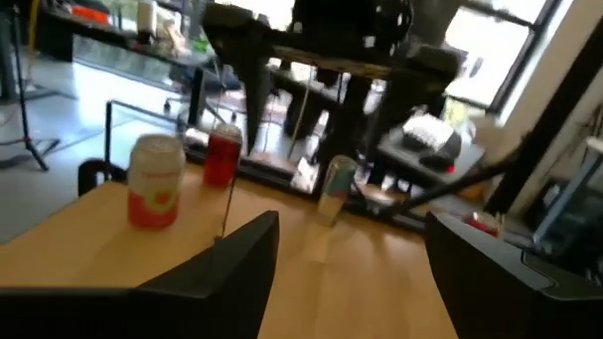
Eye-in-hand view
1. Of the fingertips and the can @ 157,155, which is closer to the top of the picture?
the can @ 157,155
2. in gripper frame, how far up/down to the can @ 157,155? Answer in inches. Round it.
3 in down
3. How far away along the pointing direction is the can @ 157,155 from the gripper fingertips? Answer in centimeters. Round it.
30 cm
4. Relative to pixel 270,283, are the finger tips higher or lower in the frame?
higher
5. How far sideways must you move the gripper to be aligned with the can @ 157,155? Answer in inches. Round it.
9 in to the left
